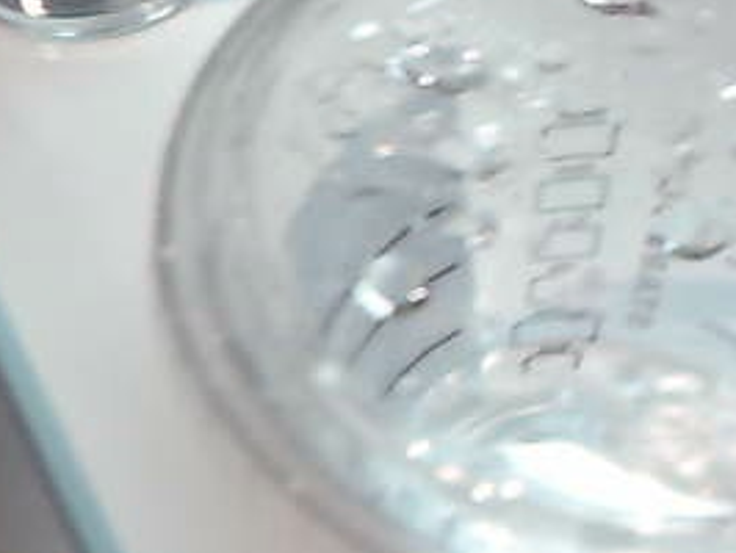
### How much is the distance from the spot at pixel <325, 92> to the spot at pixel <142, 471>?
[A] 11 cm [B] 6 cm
A

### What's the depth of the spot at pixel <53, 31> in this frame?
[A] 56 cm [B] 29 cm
B

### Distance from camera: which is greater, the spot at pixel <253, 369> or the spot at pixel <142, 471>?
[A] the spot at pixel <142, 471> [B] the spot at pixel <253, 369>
A

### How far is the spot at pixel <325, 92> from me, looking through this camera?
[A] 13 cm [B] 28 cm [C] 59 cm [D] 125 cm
A

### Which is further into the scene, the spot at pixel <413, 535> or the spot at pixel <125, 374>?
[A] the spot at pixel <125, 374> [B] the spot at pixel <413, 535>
A

